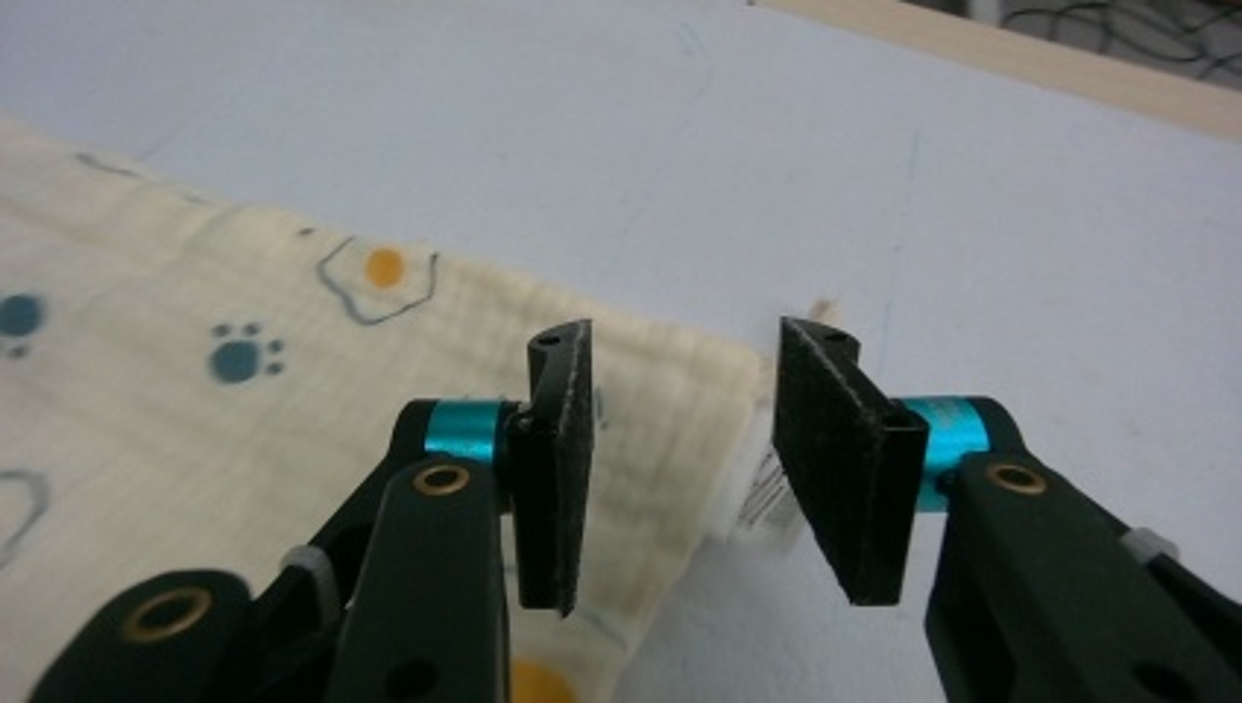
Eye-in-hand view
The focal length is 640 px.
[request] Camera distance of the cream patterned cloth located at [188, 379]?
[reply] about 14.3 cm
